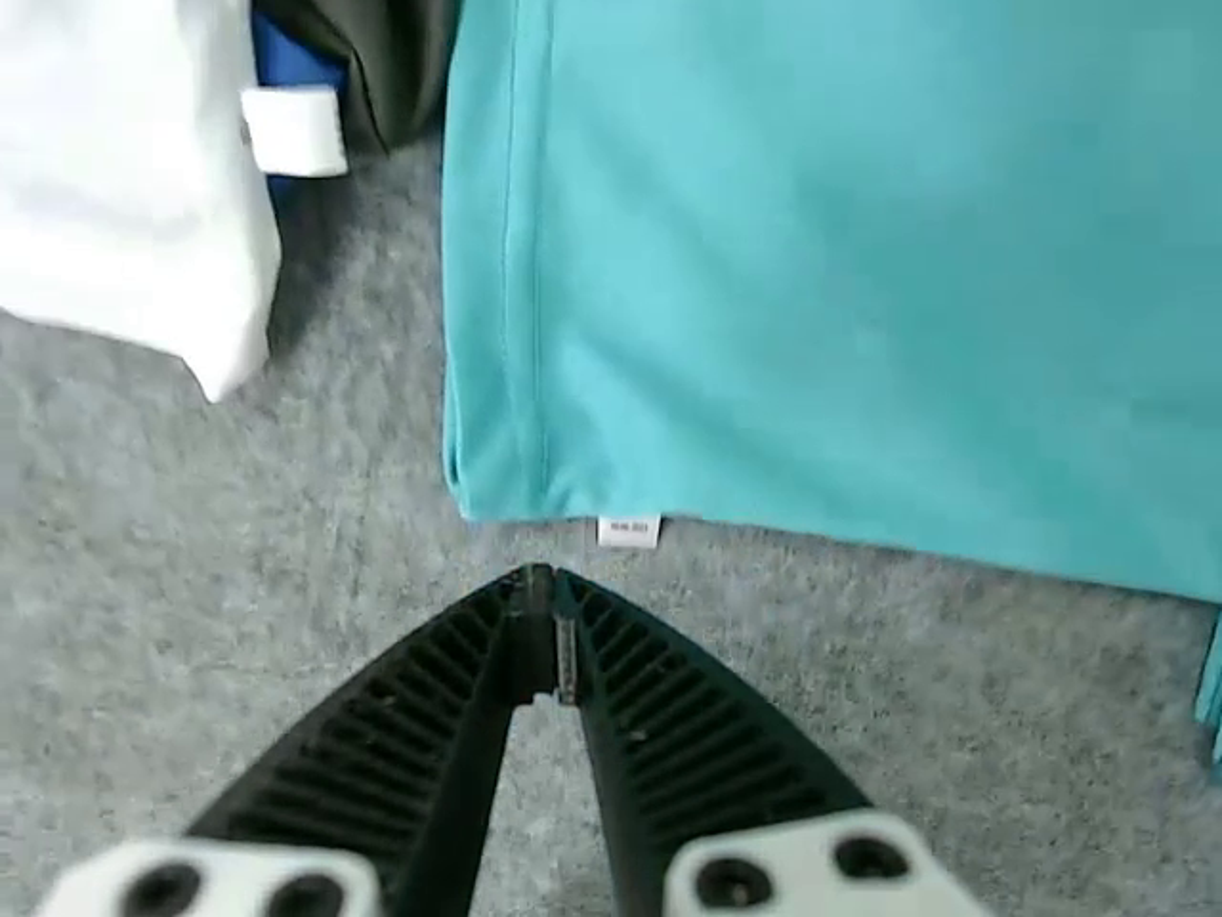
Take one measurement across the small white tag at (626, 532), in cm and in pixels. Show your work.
Physical span: about 1.5 cm
Opposite edges: (596, 532), (659, 532)
Apparent span = 659 - 596 = 63 px
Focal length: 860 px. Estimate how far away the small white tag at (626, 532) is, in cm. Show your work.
Depth = focal length * physical span / apparent span = 860 * 1.5 / 63 = 20.5 cm
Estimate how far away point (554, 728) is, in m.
0.222
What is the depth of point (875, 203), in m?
0.181
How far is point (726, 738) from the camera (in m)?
0.093
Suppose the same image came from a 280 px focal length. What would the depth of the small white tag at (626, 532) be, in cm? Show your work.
Depth = focal length * physical span / apparent span = 280 * 1.5 / 63 = 6.7 cm
